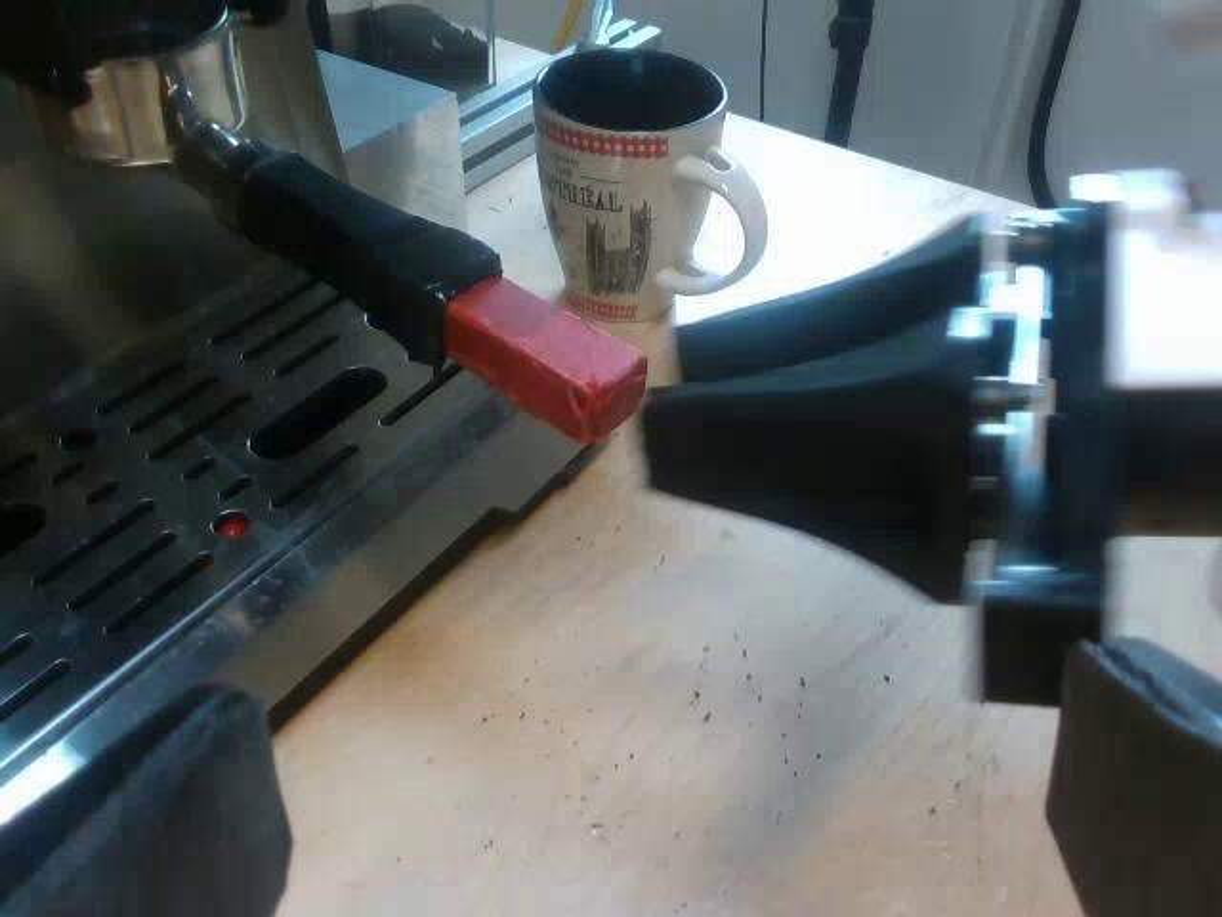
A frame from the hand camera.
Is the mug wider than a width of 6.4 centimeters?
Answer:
Yes.
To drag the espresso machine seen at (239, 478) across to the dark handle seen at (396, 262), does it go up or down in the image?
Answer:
up
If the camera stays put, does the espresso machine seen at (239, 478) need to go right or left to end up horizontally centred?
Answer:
right
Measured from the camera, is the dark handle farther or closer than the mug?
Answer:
closer
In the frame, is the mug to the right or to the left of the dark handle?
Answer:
right
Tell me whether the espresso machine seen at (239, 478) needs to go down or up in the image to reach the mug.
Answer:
up
